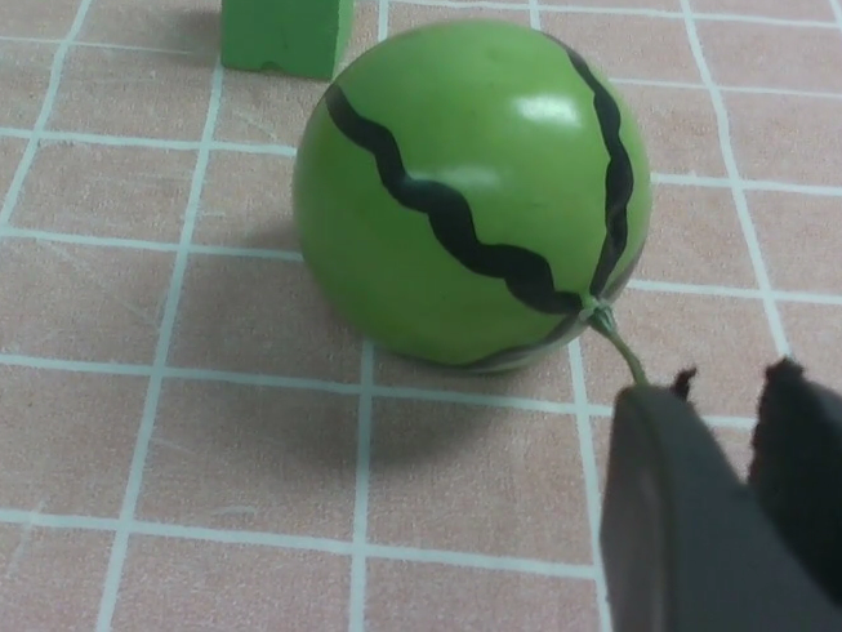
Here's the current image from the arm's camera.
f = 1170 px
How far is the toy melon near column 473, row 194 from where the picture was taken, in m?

0.223 metres.

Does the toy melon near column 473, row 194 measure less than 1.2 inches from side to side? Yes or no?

No.

